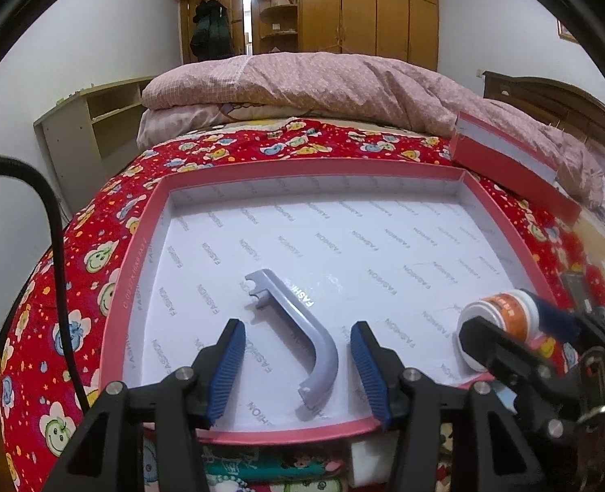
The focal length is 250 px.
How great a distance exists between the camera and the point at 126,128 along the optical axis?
1.243 metres

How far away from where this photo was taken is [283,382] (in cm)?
10.6

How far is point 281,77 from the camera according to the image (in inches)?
21.70

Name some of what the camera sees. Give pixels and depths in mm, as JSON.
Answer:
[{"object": "folded pink quilt", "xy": [306, 90], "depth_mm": 540}, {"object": "shallow red box lid", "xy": [116, 317], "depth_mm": 93}, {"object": "grey curved plastic handle", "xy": [305, 327], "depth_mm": 109}, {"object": "white block", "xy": [371, 460], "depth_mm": 64}]

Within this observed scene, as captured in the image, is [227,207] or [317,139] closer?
[227,207]

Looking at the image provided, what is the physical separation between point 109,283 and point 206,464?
13.3 centimetres

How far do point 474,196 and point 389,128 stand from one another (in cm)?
45.3

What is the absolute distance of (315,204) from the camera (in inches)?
7.81

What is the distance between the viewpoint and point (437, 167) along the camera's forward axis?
0.201 m

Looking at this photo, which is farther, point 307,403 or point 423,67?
point 423,67

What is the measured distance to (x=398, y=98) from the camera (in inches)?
22.08

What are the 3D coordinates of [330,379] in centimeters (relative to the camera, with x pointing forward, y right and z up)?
(9.5, 1.2, -5.7)

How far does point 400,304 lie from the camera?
138 millimetres

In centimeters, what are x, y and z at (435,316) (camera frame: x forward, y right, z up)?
(13.2, 8.2, -4.1)

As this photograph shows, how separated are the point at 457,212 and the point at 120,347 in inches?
10.97

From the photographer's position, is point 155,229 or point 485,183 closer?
point 155,229

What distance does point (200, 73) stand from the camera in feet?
1.700

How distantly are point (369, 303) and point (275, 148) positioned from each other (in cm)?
27.3
